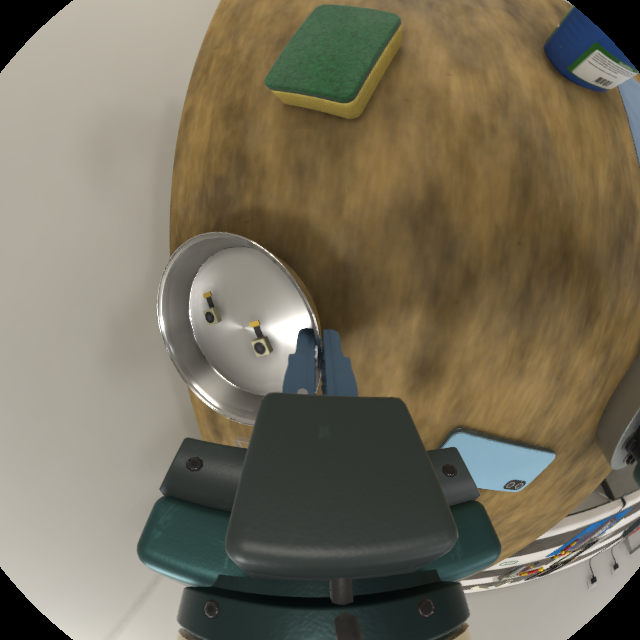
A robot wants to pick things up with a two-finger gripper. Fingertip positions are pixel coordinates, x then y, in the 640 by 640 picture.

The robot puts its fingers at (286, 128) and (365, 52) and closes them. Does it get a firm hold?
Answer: No

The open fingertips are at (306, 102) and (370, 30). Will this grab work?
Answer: No

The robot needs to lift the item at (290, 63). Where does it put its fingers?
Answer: [[272, 97], [393, 82]]

